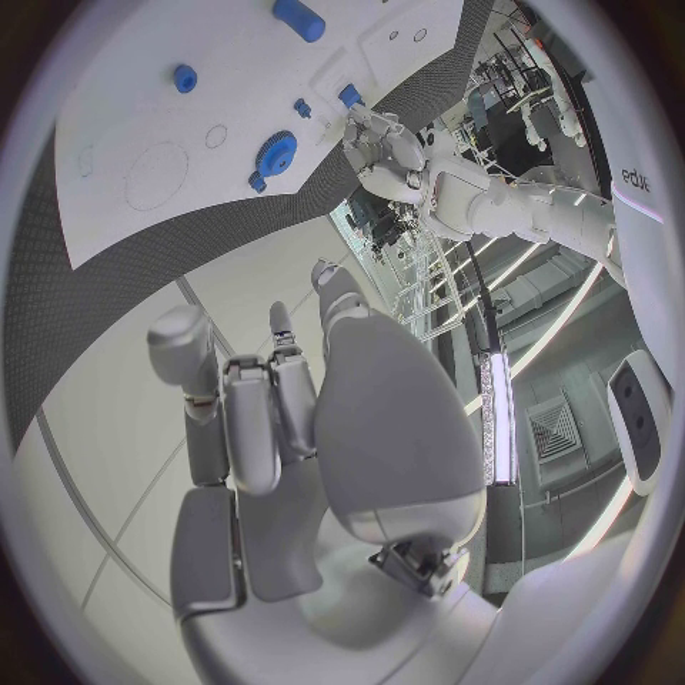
depth check: pixel x=283, y=180 vs pixel x=243, y=176, which is farther
Answer:
Pixel x=283, y=180 is further away.
What distance separates pixel x=313, y=134 from the camera (inches)?
Answer:
Pixel x=313, y=134 sits about 9.2 in away.
Pixel x=337, y=139 or pixel x=251, y=167, which one's closer?
Answer:
Pixel x=251, y=167 is nearer.
What's the spatial distance between pixel x=251, y=167 and pixel x=283, y=180 (inches)?
Answer:
Approximately 4.1 in.
